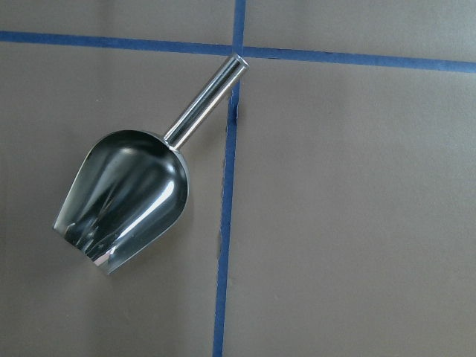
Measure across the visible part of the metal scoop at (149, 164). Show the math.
Real size ≈ 22.9 cm
Opposite edges: (81, 250), (238, 55)
Size in pixels = √((238 − 81)² + (250 − 55)²) = 250 px
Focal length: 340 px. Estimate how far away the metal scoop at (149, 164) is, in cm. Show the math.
Distance from the camera = focal length × real size ÷ size in pixels = 340 × 22.9 ÷ 250 = 31.1 cm
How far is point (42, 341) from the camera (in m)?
0.35
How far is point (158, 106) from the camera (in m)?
0.34
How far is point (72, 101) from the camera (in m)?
0.34
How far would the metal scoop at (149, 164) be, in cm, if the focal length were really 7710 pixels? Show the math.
Distance from the camera = focal length × real size ÷ size in pixels = 7710 × 22.9 ÷ 250 = 706.2 cm
